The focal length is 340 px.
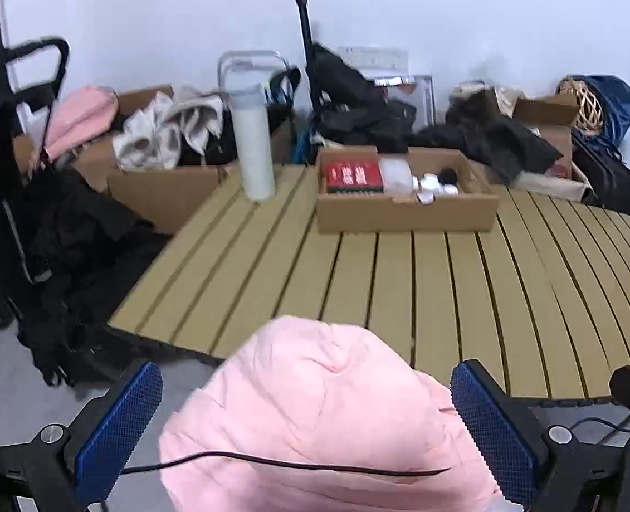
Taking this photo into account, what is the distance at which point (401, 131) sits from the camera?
2.581ft

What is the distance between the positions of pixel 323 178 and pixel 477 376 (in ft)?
2.085

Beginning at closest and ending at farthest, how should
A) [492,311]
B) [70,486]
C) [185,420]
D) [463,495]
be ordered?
[70,486]
[463,495]
[185,420]
[492,311]

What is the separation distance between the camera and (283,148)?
1.016 m

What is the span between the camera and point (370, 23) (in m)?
0.981

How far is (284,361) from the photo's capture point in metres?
0.295

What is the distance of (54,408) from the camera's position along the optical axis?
0.770 meters

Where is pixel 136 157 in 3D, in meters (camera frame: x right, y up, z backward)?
(-0.479, 0.268, -0.810)

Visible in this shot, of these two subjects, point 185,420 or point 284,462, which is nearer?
point 284,462

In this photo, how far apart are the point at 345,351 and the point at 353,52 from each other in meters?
1.118

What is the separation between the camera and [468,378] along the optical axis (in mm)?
93

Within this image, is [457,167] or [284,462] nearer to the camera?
[284,462]

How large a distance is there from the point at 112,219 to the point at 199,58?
2.659 feet

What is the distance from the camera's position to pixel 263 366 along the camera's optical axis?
0.303 metres

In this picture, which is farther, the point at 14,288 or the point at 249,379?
the point at 14,288

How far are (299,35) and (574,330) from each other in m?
1.192

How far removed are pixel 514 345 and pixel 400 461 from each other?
237 mm

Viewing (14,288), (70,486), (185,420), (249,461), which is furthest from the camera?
(14,288)

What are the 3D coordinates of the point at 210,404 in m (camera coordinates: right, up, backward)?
(-0.099, -0.142, -0.296)

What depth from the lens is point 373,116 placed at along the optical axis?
2.797 ft

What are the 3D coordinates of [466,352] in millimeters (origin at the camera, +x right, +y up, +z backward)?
(179, -113, -366)

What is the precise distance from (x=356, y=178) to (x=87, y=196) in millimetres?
649

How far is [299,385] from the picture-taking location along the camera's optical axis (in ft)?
0.911
